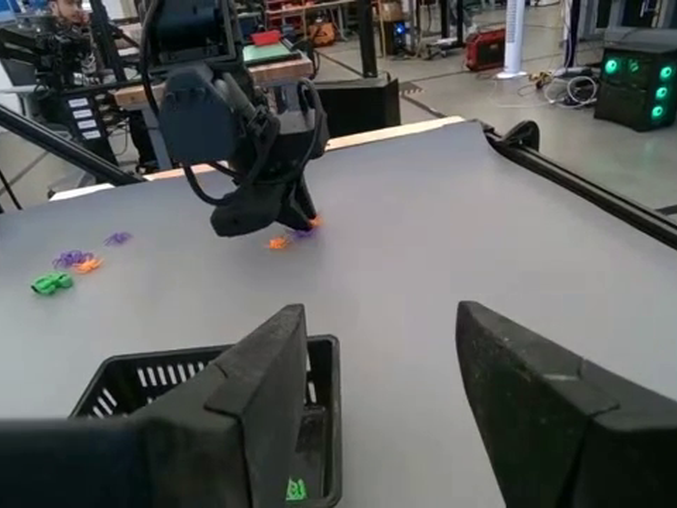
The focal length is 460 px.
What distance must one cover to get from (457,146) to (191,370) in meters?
0.552

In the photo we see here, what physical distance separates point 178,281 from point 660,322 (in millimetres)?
430

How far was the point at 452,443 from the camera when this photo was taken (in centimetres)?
27.5

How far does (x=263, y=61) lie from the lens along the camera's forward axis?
6.092 feet

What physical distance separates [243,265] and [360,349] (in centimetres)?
18.8

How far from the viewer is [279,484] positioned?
0.262 feet

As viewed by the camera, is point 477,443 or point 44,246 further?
point 44,246

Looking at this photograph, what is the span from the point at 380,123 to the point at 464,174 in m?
2.083

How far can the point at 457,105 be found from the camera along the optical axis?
404.5 centimetres

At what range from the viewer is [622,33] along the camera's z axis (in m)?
3.189

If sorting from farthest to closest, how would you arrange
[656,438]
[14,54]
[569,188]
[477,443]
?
[14,54]
[569,188]
[477,443]
[656,438]

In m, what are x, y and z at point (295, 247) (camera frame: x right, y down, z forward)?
(-0.048, -0.007, 0.507)

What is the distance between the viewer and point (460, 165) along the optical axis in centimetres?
64.4

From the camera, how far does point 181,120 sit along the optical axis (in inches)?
13.86

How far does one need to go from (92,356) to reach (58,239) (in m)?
0.290

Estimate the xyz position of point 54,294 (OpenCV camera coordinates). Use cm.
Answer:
(-30.5, 4.3, 48.7)

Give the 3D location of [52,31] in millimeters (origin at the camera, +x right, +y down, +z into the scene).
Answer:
(-1227, -954, 1934)

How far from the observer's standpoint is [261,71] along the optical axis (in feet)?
5.855

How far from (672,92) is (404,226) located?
3320 mm

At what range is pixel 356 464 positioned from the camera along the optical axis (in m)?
0.271

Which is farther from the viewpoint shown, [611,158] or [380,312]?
[611,158]

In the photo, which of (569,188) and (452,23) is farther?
(452,23)

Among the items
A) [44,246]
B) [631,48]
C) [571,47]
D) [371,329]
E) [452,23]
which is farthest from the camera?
[452,23]
